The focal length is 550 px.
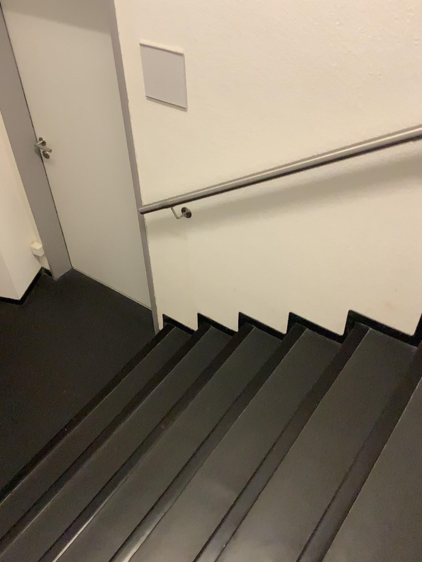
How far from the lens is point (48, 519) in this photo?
217cm

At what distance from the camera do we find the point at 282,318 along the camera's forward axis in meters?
2.58

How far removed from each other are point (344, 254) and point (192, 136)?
2.56 feet

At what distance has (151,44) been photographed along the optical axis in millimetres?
2067

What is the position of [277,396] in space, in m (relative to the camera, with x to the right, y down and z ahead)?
(0.27, 0.47, 2.26)

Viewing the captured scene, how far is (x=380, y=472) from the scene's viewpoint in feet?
5.40

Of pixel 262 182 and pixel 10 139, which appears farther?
pixel 10 139

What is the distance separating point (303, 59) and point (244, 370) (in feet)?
4.49

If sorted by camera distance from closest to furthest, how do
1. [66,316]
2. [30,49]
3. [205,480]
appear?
[205,480]
[30,49]
[66,316]

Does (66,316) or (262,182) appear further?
(66,316)

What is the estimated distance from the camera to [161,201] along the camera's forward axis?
259 centimetres

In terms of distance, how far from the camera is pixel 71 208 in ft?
11.2

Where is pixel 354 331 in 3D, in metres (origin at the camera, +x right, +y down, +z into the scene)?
(0.60, 0.21, 2.31)

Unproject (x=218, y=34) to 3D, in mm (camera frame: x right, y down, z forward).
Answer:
(25, -852, 1868)

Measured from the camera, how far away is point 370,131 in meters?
1.75

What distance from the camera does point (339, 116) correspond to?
178 centimetres

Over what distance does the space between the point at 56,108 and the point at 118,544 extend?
2159mm

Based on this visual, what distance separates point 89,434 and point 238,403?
2.68ft

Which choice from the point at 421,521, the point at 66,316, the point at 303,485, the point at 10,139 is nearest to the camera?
the point at 421,521

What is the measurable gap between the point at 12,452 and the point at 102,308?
109 centimetres

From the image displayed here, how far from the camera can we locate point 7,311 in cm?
359

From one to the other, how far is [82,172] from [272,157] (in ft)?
4.70

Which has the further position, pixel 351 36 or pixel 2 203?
pixel 2 203
